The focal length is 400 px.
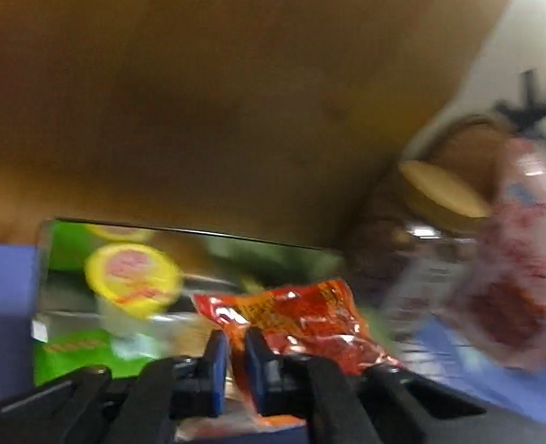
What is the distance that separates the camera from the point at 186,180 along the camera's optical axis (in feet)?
1.01

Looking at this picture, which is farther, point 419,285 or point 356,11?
point 419,285

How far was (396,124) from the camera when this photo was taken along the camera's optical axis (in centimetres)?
32.9

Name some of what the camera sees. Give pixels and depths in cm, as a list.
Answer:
- pink snack bag (538, 252): 36.7 cm
- yellow-lidded jelly cup (130, 277): 20.2 cm
- red-orange snack packet (307, 316): 17.5 cm
- open metal tin (55, 285): 18.1 cm

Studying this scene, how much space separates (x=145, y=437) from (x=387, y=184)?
31.3 centimetres

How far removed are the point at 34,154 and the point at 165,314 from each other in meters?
0.15

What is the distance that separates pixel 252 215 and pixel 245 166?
0.182ft

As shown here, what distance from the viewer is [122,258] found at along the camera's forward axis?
0.683 feet

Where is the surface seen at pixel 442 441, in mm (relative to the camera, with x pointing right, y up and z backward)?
(32, -39, -60)

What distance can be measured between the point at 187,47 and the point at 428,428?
0.24 meters

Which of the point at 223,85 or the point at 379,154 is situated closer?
the point at 223,85

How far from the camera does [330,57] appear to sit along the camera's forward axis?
0.27 meters

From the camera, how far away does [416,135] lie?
0.35m

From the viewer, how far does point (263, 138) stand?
0.30 metres

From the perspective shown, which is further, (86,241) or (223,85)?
(223,85)

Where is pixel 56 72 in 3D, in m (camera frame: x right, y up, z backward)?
(-0.134, 0.096, -0.212)

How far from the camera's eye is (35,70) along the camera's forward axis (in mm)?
205

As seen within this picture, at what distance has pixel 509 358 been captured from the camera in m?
0.42
